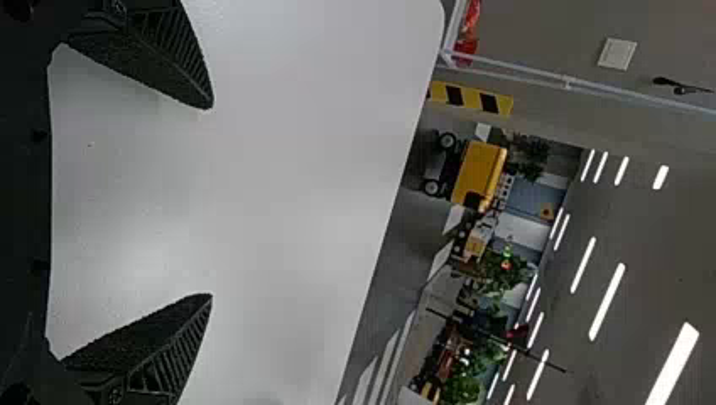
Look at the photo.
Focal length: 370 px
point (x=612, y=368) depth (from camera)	4.45 m
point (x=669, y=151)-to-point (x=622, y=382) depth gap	2.39 m
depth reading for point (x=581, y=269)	7.46 m
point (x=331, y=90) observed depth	0.30 m
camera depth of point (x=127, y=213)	0.17 m
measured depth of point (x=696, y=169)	2.00 m
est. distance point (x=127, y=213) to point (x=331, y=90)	0.18 m
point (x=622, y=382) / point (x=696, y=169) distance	3.24 m
